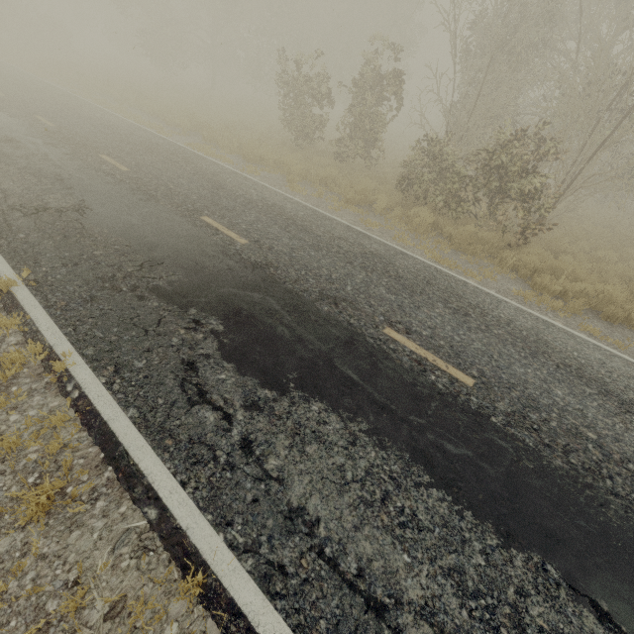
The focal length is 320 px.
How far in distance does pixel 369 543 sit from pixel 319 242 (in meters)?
6.04

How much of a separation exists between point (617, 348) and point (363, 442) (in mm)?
6678

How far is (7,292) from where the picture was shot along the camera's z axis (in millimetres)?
4449

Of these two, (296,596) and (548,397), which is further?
(548,397)

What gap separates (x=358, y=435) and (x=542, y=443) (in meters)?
2.37

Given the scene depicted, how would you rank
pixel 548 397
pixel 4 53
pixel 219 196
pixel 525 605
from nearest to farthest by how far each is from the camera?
pixel 525 605, pixel 548 397, pixel 219 196, pixel 4 53

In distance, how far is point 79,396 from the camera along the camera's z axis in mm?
3438

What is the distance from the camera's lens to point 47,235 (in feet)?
18.5

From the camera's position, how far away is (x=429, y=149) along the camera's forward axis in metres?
11.9

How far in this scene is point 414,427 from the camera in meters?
3.77

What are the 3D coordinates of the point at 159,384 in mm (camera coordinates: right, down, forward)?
(-1814, 784, 3662)

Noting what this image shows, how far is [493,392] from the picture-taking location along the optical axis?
4.48 metres

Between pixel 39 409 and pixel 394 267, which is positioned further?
pixel 394 267

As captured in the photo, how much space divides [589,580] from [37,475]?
505cm

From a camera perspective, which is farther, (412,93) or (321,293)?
(412,93)

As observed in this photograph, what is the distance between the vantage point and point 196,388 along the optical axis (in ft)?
12.1

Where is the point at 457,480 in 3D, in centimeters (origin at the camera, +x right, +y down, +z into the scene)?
(148, 173, 334)

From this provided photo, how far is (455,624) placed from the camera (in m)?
2.44

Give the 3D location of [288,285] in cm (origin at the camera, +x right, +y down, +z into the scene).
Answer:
(-51, -56, 568)

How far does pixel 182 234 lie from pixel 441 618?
6791mm

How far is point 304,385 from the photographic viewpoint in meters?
3.98

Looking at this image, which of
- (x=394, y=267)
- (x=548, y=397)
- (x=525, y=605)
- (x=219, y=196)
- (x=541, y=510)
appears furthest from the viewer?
(x=219, y=196)
